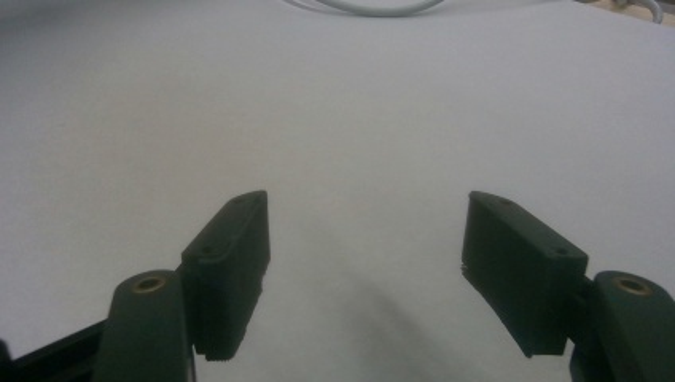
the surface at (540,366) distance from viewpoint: 12.5 cm
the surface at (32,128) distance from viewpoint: 21.2 cm
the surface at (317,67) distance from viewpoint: 25.5 cm
